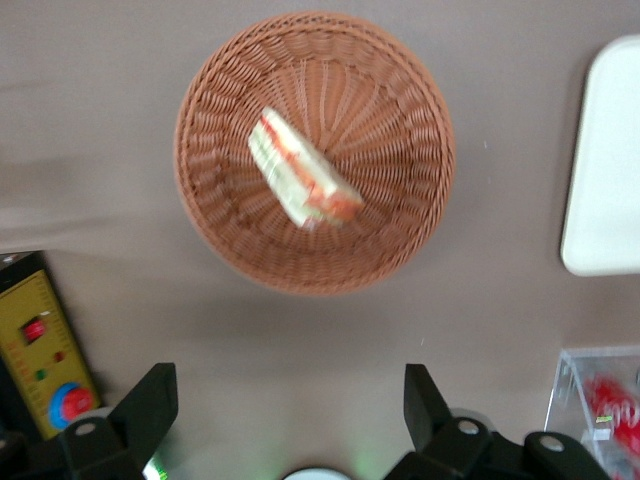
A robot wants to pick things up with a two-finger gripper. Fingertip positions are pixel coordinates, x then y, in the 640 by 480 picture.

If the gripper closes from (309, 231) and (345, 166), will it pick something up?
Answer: Yes

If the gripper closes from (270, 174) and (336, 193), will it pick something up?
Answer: No

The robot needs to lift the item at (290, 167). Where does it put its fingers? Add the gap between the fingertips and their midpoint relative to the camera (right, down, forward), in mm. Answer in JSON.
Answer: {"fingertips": [[281, 207], [327, 159]], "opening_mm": 63, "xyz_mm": [-18, -57, 362]}

